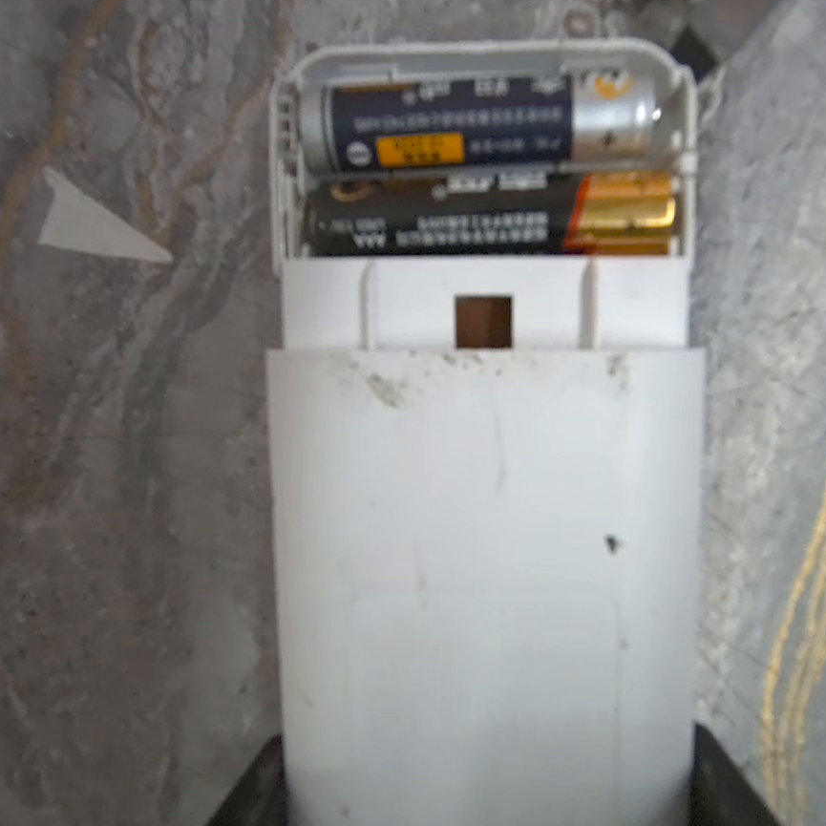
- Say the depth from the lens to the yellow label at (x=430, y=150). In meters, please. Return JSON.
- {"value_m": 0.078}
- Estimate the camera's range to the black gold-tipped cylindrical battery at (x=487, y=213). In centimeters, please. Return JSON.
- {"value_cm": 7.7}
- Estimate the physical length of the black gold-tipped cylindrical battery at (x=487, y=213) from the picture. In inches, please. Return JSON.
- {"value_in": 1.8}
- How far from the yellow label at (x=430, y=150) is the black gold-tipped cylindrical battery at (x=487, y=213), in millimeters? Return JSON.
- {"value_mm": 10}
